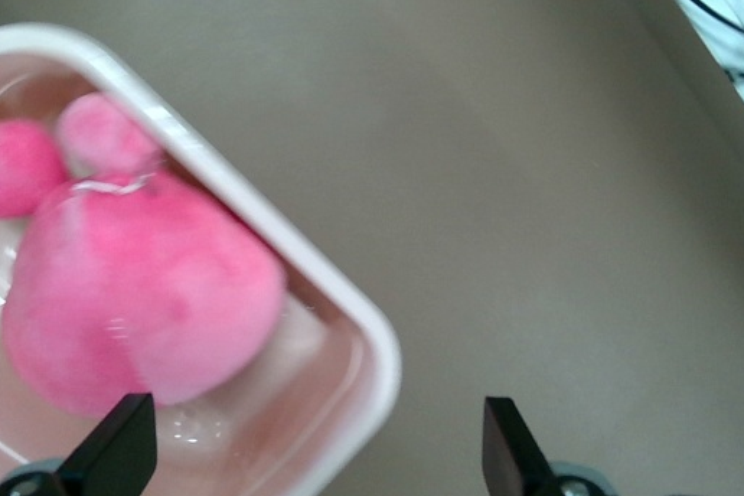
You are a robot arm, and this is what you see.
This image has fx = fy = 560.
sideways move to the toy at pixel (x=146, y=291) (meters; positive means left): +0.114
